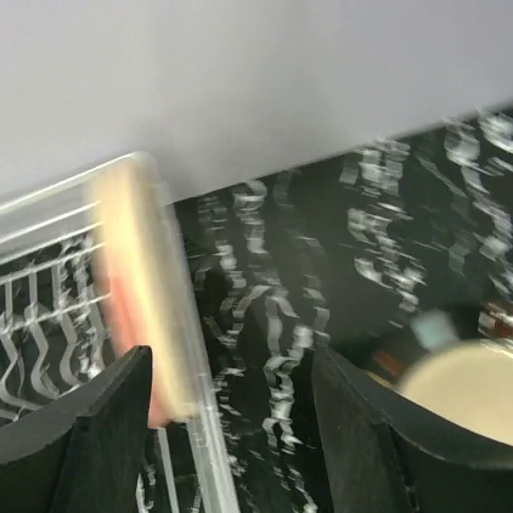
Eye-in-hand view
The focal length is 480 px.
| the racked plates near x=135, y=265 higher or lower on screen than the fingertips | higher |
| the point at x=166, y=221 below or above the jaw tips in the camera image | above |
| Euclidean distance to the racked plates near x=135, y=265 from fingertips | 146 mm |
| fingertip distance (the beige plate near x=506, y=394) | 317 mm |
